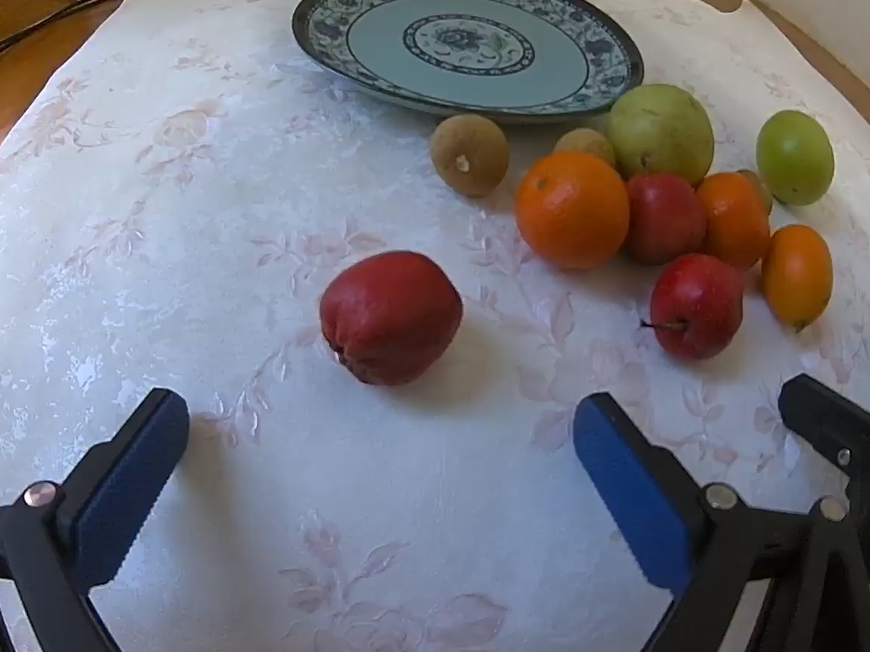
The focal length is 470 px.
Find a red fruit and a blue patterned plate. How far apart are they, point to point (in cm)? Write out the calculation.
Red fruit: pixel (392, 311), depth ≈ 9.7 cm
Blue patterned plate: pixel (430, 37), depth ≈ 21.5 cm
Offset in the image plane ≈ 12.7 cm
Depth offset = 21.5 − 9.7 = 11.8 cm
Total distance = √(offset in the image plane² + depth offset²) = √(12.7² + 11.8²) = 17.3 cm
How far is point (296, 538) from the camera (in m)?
0.10
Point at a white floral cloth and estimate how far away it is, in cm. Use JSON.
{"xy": [408, 557], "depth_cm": 9.2}
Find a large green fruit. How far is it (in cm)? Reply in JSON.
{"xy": [661, 129], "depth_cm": 13.0}
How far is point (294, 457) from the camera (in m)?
0.11
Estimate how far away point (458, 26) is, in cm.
22.5
